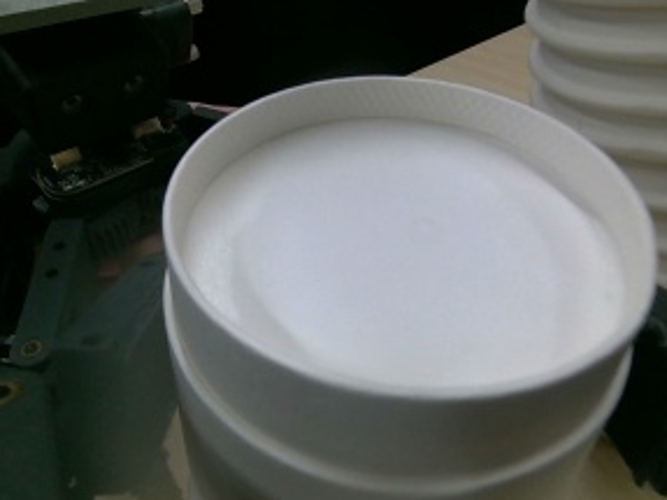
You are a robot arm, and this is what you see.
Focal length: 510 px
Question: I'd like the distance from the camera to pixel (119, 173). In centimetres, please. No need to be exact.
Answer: Its depth is about 16 centimetres.

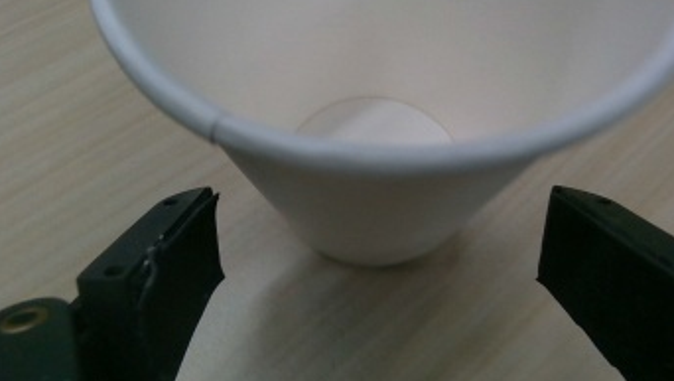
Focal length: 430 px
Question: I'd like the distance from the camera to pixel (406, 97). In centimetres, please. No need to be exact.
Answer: Its depth is about 15 centimetres.

